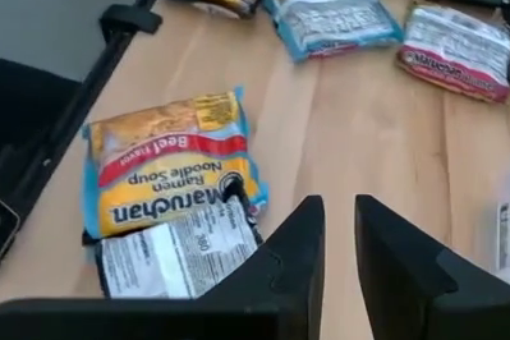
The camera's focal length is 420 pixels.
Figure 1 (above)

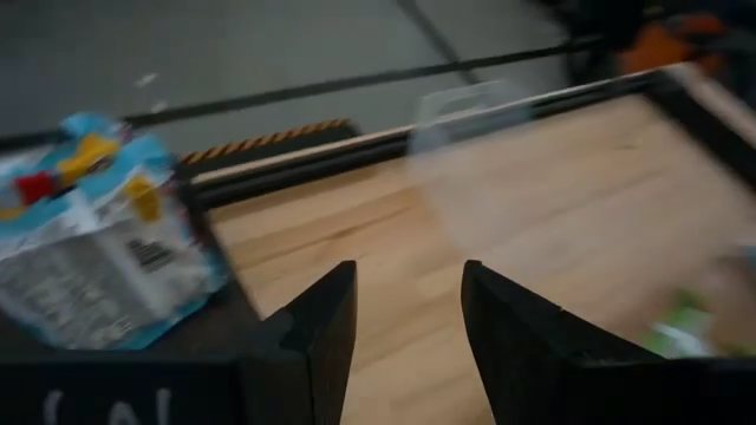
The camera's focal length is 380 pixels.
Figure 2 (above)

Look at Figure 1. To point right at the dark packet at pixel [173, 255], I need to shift 3.7 in left and 4.1 in down.
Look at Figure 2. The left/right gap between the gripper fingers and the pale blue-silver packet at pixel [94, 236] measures 6.6 in left.
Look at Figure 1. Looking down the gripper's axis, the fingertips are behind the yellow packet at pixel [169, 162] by 7.6 in.
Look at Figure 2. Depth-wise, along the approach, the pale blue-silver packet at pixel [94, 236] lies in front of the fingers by 3.7 in.
